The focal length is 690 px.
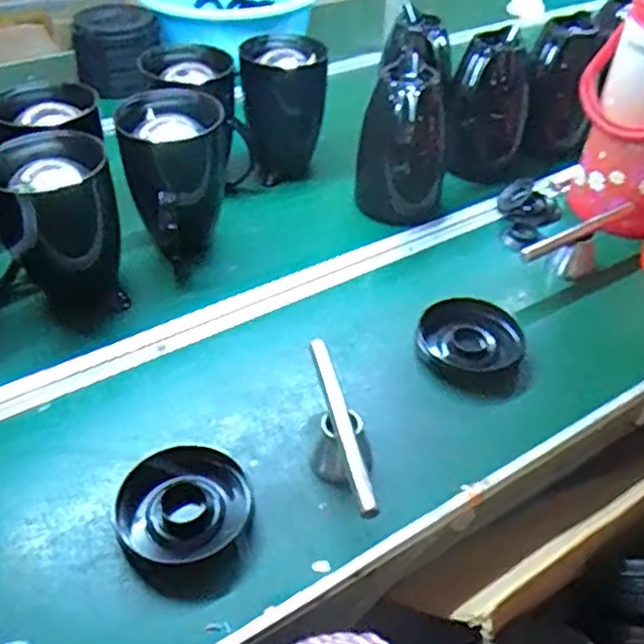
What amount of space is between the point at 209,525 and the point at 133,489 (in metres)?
0.083

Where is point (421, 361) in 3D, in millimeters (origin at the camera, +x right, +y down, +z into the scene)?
(117, 47, 813)

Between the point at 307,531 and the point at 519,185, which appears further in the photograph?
the point at 519,185

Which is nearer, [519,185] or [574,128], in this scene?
[519,185]

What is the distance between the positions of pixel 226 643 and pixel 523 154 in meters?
0.889

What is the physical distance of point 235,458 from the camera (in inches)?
26.36

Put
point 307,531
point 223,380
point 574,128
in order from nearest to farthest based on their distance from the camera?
point 307,531
point 223,380
point 574,128

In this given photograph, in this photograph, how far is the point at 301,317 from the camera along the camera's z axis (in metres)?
0.842

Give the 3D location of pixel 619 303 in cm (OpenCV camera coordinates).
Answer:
(40.9, -2.6, 95.1)

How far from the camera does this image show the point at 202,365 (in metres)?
0.782

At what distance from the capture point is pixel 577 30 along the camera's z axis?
107.0 centimetres

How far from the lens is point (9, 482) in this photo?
66.1 centimetres

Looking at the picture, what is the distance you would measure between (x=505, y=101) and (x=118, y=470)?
787mm

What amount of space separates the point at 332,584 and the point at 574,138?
2.888ft

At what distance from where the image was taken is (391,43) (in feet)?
3.655

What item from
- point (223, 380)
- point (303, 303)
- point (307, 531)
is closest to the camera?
point (307, 531)

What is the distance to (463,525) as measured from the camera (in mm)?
701

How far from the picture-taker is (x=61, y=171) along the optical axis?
758 mm

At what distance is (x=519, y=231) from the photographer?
0.994m

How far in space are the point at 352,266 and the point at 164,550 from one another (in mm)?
455

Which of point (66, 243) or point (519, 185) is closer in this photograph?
point (66, 243)

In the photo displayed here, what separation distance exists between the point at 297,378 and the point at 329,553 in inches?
8.26

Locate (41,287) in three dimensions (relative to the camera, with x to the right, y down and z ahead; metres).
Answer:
(-0.352, -0.044, 0.866)
